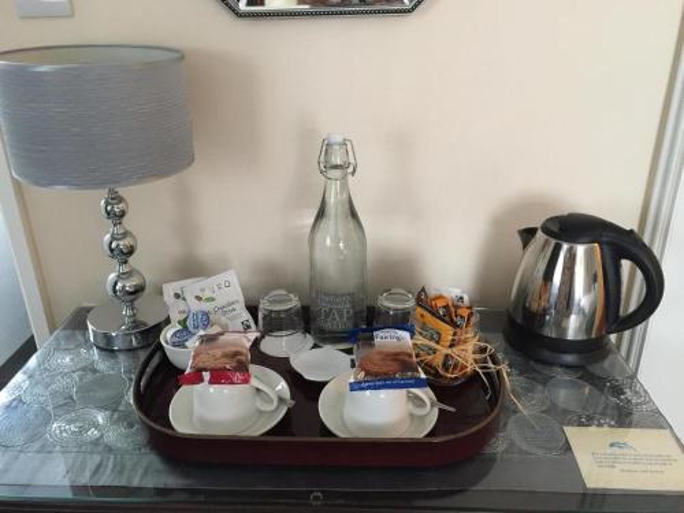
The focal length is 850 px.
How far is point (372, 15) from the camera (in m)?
1.209
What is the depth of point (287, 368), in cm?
120.1
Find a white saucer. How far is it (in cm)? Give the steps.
Pixel: (338, 402)
Opposite edges: (319, 401), (434, 423)
Size in the image = √((434 − 319)² + (423 − 401)²) = 117 px
Real size ≈ 15.0 cm
Distance from the camera = focal length × real size / size in the image = 850 × 15.0 / 117 = 109.0 cm
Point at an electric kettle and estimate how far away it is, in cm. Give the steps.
Pixel: (576, 289)
Opposite edges: (523, 352), (625, 230)
Size in the image = √((625 − 523)² + (352 − 230)²) = 159 px
Real size ≈ 22.3 cm
Distance from the camera = focal length × real size / size in the image = 850 × 22.3 / 159 = 119.2 cm
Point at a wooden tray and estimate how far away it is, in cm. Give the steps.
Pixel: (311, 430)
Opposite edges: (136, 411), (494, 432)
Size in the image = √((494 − 136)² + (432 − 411)²) = 359 px
Real size ≈ 43.4 cm
Distance from the camera = focal length × real size / size in the image = 850 × 43.4 / 359 = 102.8 cm
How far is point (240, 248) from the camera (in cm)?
138.4
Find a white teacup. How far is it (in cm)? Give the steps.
Pixel: (383, 411)
Opposite edges: (342, 416), (431, 404)
Size in the image = √((431 − 342)² + (416 − 404)²) = 90 px
Real size ≈ 11.0 cm
Distance from the camera = focal length × real size / size in the image = 850 × 11.0 / 90 = 103.9 cm
